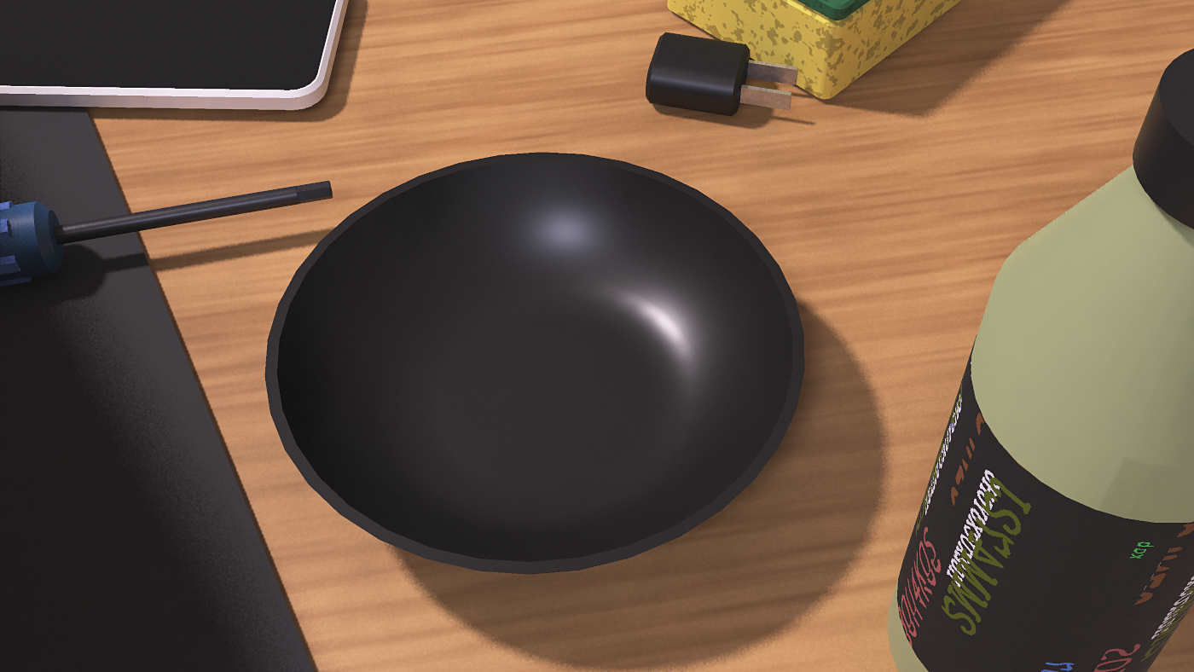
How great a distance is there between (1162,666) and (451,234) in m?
0.214

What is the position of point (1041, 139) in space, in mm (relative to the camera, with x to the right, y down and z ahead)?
(141, -63, 433)

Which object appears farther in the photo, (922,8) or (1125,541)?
(922,8)

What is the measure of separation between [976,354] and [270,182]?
0.824ft

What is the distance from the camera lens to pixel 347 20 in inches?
18.68

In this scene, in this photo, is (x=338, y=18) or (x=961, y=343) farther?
(x=338, y=18)

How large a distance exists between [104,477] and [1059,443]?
0.790 feet

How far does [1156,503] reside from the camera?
0.225m

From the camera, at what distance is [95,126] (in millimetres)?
441

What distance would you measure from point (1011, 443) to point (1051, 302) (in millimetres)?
28

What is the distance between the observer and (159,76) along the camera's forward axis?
44.0 centimetres

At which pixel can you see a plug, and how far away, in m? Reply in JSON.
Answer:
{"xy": [712, 76], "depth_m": 0.431}

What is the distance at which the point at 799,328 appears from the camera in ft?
1.131

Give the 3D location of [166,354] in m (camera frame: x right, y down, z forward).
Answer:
(-0.119, 0.005, 0.378)

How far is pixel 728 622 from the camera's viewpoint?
0.327 m

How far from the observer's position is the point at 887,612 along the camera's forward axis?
0.328 m

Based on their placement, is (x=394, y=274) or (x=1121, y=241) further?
(x=394, y=274)

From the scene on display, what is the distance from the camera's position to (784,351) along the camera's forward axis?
344mm
